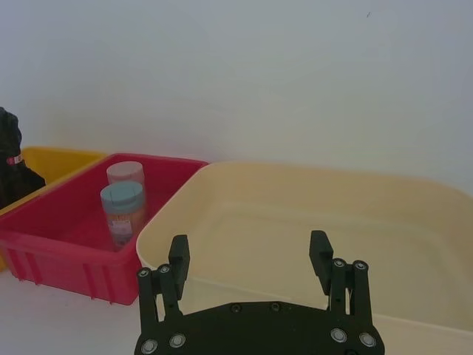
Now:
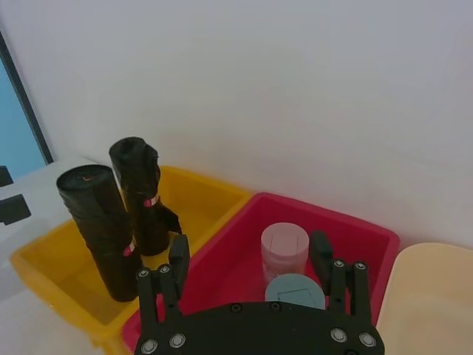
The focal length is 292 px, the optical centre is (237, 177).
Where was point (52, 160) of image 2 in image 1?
out of view
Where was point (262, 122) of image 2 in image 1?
[109, 96]
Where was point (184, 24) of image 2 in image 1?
[37, 22]
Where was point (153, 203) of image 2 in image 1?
[16, 162]
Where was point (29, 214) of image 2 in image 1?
out of view
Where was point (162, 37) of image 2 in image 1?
[18, 32]
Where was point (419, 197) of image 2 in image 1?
[214, 135]
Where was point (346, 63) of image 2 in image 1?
[154, 48]
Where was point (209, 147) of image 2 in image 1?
[71, 124]
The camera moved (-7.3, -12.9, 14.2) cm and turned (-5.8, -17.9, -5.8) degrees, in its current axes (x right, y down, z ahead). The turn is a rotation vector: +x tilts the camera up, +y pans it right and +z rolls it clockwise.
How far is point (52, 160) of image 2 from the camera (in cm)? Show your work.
In image 1: out of view, so can't triangulate
Estimated depth: about 78.3 cm
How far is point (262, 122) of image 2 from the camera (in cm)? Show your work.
In image 1: (109, 96)
Lens distortion: small
Corrected for the turn = (109, 96) rotated by (5.8, 17.9, 5.8) degrees = (215, 63)
Parallax in y = 63 - 122 = -59 px
Pixels from centre = 63 - 177 = -114 px
Depth = (focal length * move down - pixels from centre * move ahead) / parallax = (292 * (-12.9) - (-114) * 14.2) / (-59) = (-3766.8 - (-1618.8)) / (-59) = -2148 / (-59) = 36.4 cm
